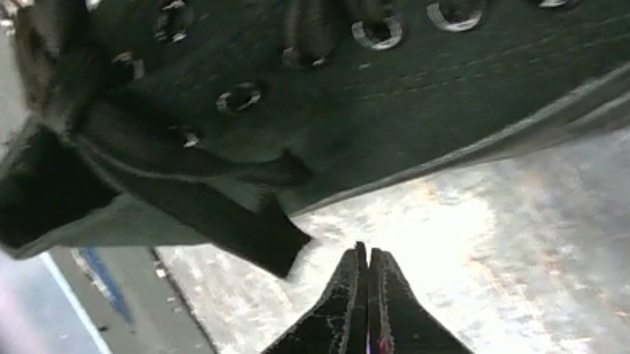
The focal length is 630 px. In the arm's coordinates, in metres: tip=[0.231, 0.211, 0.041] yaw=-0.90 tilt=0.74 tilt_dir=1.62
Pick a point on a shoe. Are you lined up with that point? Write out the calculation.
Shoe: at (413, 65)
Spot straight below the gripper: (444, 209)
Gap right in the image ≈ 0.015 m (measured in the arm's xy plane; from this camera angle, the point appears left of the landing spot)
Gap up in the image ≈ 0.052 m
Image right, in the arm's axes = (cos(yaw), sin(yaw)) = (cos(-0.90), sin(-0.90)) = (0.622, -0.783)
Image up, in the arm's axes = (-sin(yaw), cos(yaw)) = (0.783, 0.622)
Move = gap right × image right + gap up × image up = 0.015 × (0.622, -0.783) + 0.052 × (0.783, 0.622) = (0.050, 0.021) m
New position = tip + move = (0.231, 0.211) + (0.050, 0.021) = (0.281, 0.232) m
Distance to move = √(0.050² + 0.021²) = 0.054 m
Lined up (within 0.02 m)? 0.054 ≥ 0.02, so no
